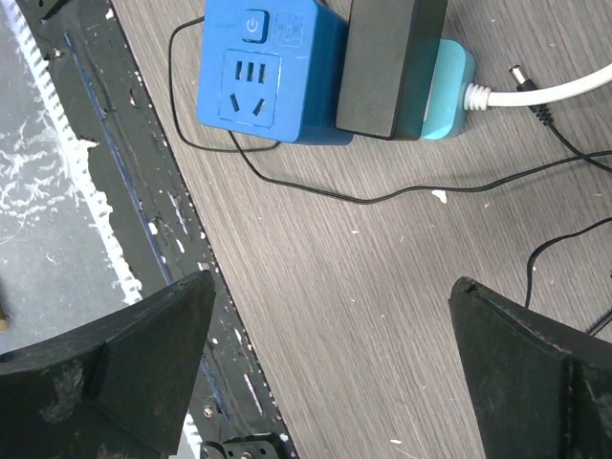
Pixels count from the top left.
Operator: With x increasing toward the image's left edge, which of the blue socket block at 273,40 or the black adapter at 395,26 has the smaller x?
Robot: the black adapter
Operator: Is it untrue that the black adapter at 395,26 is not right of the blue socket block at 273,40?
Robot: yes
